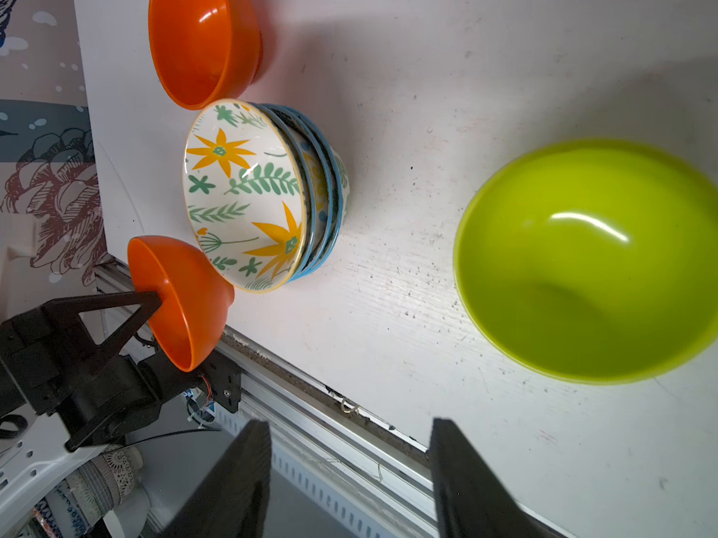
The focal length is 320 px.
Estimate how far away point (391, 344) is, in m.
0.286
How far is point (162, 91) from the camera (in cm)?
38.2
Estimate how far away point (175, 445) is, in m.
0.575
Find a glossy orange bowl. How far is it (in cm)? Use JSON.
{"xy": [205, 38], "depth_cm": 29.6}
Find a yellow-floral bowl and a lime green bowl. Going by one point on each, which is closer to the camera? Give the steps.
Yellow-floral bowl: at (244, 181), depth: about 26.3 cm
Lime green bowl: at (601, 253), depth: about 18.2 cm
Depths: 18.2 < 26.3
Closer to the camera: lime green bowl
